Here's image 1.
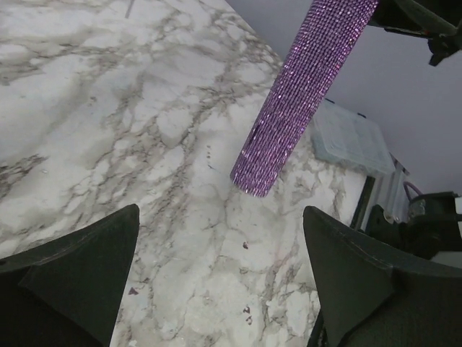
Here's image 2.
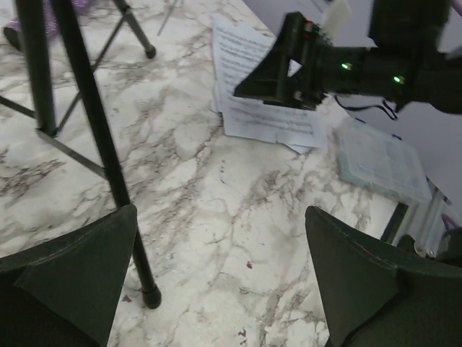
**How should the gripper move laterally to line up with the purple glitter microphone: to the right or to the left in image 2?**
Left.

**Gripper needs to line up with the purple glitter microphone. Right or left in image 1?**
Right.

